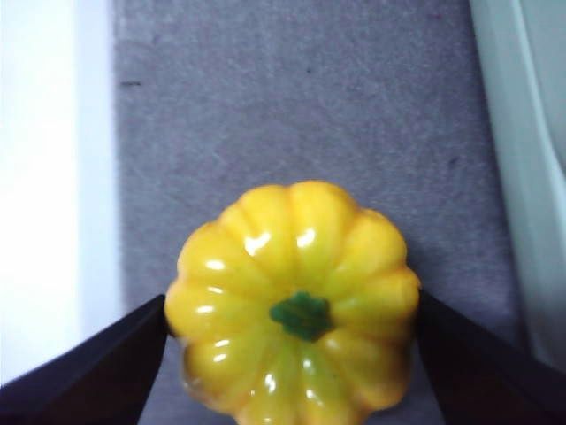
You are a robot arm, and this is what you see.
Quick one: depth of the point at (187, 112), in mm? I'd say 173 mm.
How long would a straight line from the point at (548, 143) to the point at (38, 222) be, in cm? That's roughly 18.6 cm.
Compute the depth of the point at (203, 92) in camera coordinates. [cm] Roughly 17.4 cm from the viewpoint.
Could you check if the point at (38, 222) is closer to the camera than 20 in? Yes.
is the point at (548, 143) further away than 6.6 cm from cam Yes.
